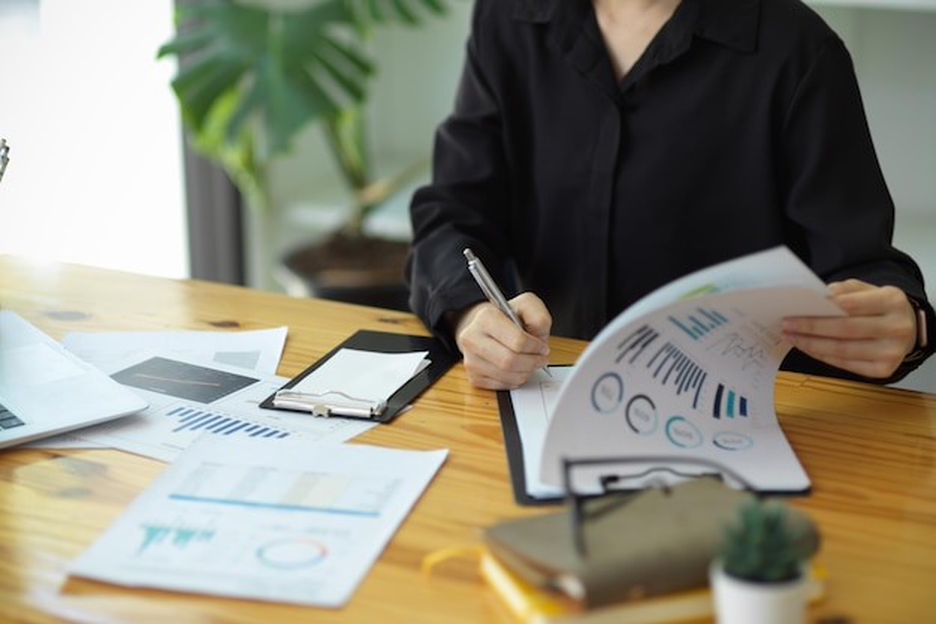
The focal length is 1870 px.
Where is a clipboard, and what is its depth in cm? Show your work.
Pixel: (379, 403)
Opposite edges: (260, 406), (450, 352)
Apparent span = sqrt((450 - 260)^2 + (406 - 352)^2) = 198 px
Real span: about 18.4 cm
Distance = focal length * real span / apparent span = 1870 * 18.4 / 198 = 173.8 cm
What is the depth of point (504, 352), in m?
1.695
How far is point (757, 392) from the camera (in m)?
1.608
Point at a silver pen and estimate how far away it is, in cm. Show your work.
Pixel: (492, 291)
Opposite edges: (465, 247), (550, 376)
Apparent span = sqrt((550 - 465)^2 + (376 - 247)^2) = 154 px
Real span: about 14.3 cm
Distance = focal length * real span / apparent span = 1870 * 14.3 / 154 = 173.6 cm
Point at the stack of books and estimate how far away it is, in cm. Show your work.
Pixel: (618, 557)
Opposite edges: (486, 578), (812, 527)
Apparent span = sqrt((812 - 486)^2 + (578 - 527)^2) = 330 px
Real span: about 23.2 cm
Distance = focal length * real span / apparent span = 1870 * 23.2 / 330 = 131.5 cm
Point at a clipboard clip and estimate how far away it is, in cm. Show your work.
Pixel: (329, 403)
Opposite edges: (274, 398), (386, 407)
Apparent span = sqrt((386 - 274)^2 + (407 - 398)^2) = 112 px
Real span: about 10.0 cm
Distance = focal length * real span / apparent span = 1870 * 10.0 / 112 = 167.0 cm
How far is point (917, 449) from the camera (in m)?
1.593
